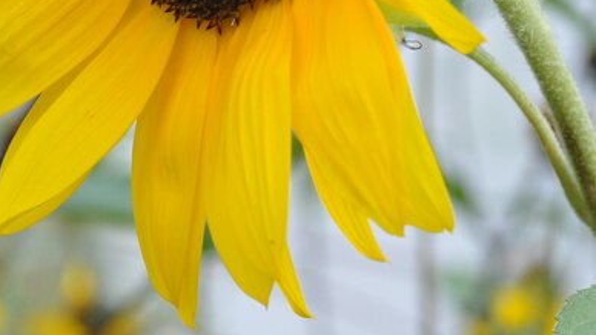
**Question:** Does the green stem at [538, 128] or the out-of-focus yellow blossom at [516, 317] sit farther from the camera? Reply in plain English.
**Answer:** The out-of-focus yellow blossom lies farther out.

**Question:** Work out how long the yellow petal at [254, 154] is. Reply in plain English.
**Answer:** It measures roughly 5.3 centimeters.

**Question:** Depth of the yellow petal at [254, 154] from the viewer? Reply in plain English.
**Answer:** Around 40.0 centimeters.

